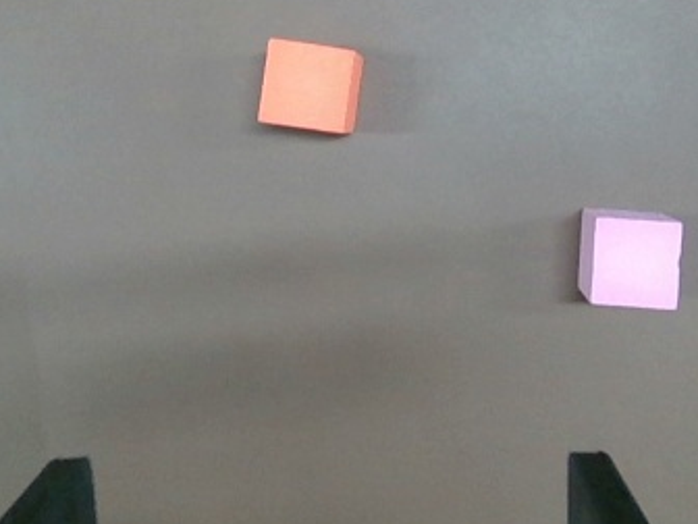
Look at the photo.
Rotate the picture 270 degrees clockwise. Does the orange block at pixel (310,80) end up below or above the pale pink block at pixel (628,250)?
below
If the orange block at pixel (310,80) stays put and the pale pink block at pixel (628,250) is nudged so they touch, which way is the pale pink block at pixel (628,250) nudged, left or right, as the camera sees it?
left
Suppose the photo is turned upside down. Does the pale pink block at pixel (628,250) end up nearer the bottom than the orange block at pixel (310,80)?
no
